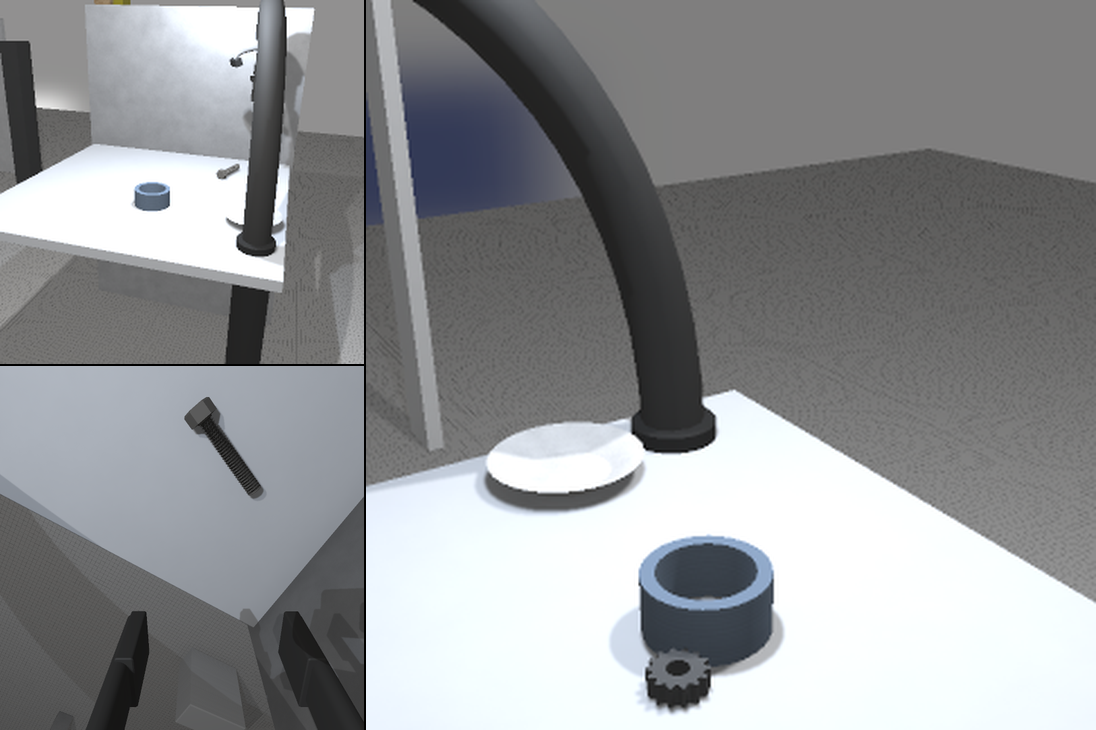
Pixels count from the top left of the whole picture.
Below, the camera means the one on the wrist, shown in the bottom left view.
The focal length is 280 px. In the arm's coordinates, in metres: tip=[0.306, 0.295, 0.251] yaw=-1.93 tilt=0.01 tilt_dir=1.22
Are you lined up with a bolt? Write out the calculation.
Bolt: at (224, 447)
Going straight down, the gripper lands at: (203, 510)
Error right in the image ~ 0.022 m
Error up in the image ~ 0.081 m
Image right, in the arm's axes = (cos(yaw), sin(yaw)) = (cos(-1.93), sin(-1.93)) = (-0.352, -0.936)
Image up, in the arm's axes = (-sin(yaw), cos(yaw)) = (0.936, -0.352)
Move = error right * image right + error up * image up = 0.022 * (-0.352, -0.936) + 0.081 * (0.936, -0.352) = (0.068, -0.049) m
Target = tip + move = (0.306, 0.295) + (0.068, -0.049) = (0.374, 0.246) m
Distance to move = sqrt(0.068**2 + (-0.049)**2) = 0.084 m
Lined up (within 0.02 m)? 0.084 >= 0.02, so no
